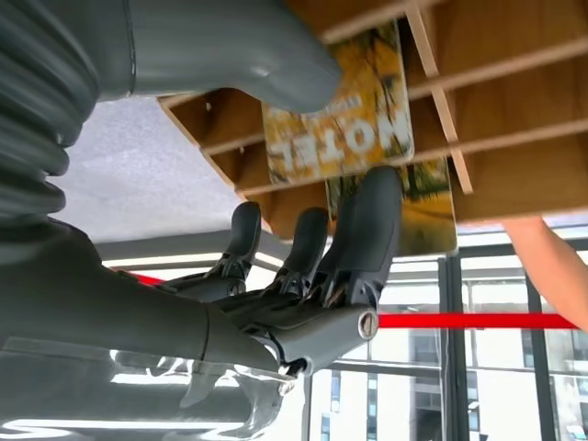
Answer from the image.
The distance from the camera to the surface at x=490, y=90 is 0.127 metres.
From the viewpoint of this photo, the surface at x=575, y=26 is 0.096 metres away.
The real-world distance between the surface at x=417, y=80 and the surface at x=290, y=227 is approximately 0.093 metres.
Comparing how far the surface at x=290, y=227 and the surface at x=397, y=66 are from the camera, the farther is the surface at x=290, y=227.
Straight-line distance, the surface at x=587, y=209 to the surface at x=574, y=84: 0.041 metres.
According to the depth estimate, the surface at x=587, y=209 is 0.126 metres from the camera.
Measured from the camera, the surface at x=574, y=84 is 0.113 metres away.
